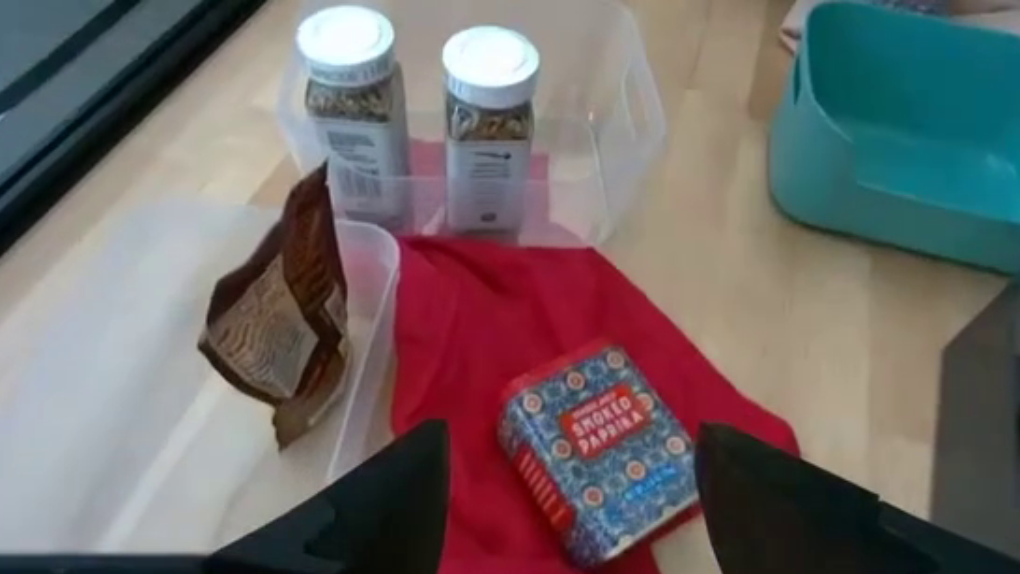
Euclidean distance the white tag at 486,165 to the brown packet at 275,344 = 138 millimeters
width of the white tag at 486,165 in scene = 39 millimeters
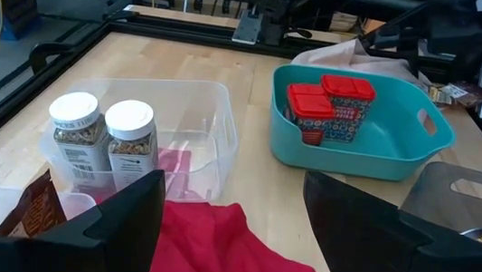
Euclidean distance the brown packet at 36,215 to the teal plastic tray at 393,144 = 454 millimeters
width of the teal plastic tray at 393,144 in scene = 204 millimeters
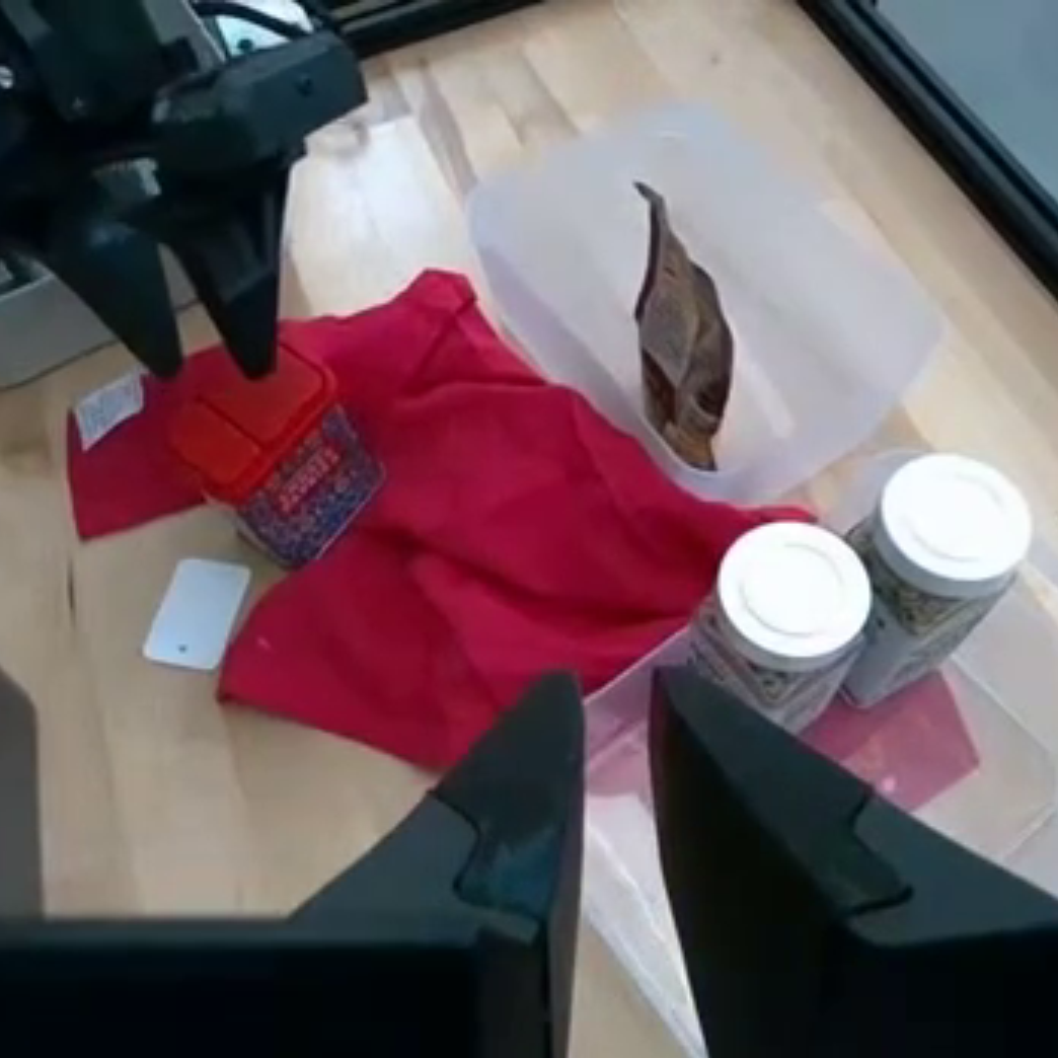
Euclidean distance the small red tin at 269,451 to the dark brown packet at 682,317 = 169 millimeters
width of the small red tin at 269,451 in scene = 63 millimeters
